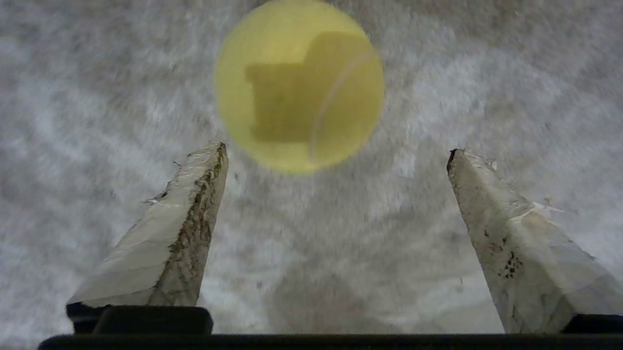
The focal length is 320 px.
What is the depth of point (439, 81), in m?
0.158
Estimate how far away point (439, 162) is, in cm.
18.8
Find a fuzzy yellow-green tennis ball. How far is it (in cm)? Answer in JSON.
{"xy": [299, 85], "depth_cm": 10.2}
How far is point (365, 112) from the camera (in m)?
0.114
